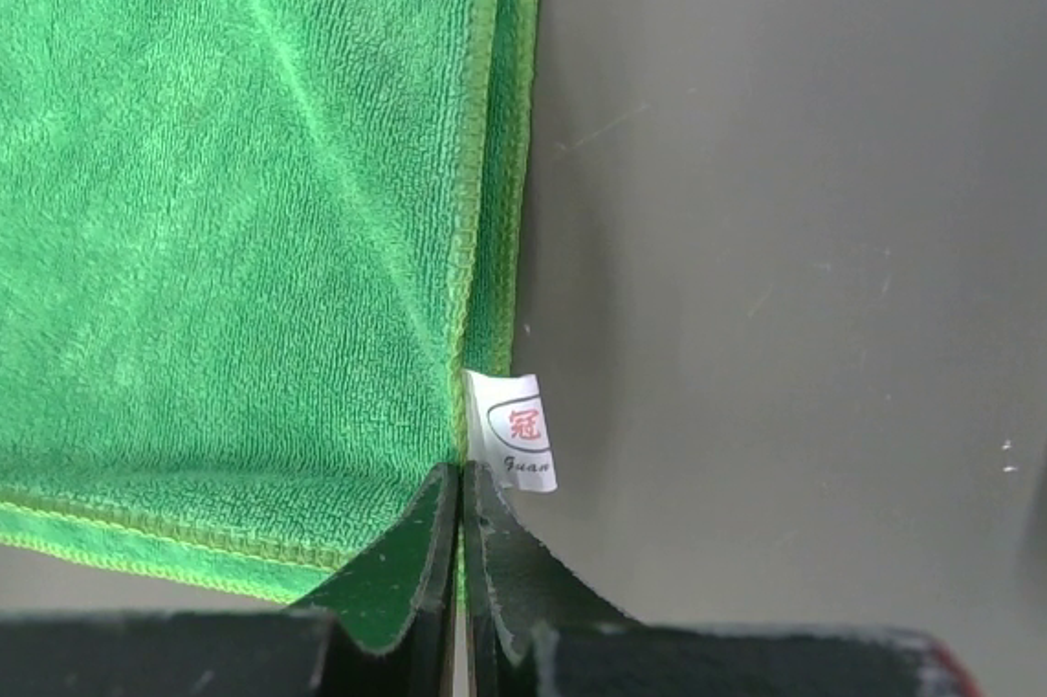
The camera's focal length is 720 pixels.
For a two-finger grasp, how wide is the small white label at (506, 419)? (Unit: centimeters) I'd estimate 1.8 centimeters.
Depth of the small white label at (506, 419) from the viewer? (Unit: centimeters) Around 17.4 centimeters.
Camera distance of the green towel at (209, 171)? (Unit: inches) Looks like 7.3 inches.
